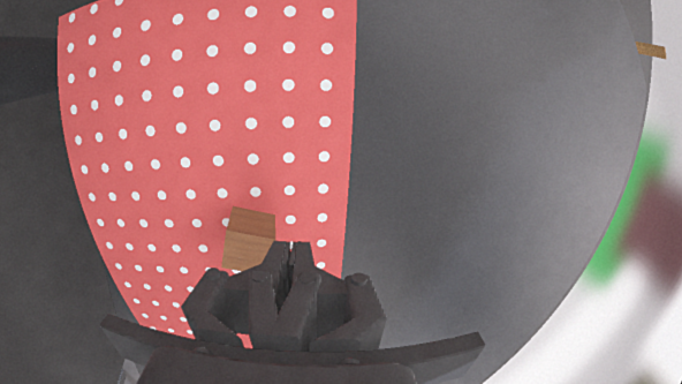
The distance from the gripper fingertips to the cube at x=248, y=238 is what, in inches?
3.3 in
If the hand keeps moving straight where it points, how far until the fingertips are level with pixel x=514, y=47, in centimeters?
13.5 cm
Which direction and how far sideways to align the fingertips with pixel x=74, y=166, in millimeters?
213 mm left
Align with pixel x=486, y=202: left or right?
right
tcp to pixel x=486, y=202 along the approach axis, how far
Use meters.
0.147 m
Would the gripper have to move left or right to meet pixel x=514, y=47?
right
